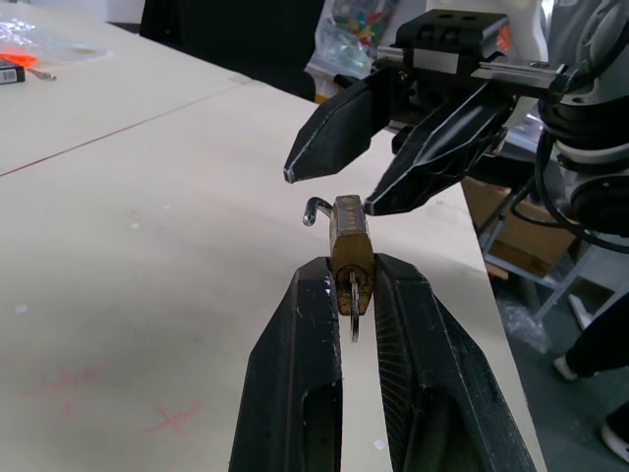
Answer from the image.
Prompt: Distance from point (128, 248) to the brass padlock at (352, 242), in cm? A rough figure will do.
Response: Approximately 19 cm.

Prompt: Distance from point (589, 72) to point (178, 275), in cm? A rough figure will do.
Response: Approximately 25 cm.

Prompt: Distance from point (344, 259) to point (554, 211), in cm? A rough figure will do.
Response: Approximately 26 cm.

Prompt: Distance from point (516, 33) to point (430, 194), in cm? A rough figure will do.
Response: Approximately 9 cm.

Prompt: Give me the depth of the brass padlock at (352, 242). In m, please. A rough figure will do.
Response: 0.10 m, roughly.

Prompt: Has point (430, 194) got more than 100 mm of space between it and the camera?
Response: Yes.

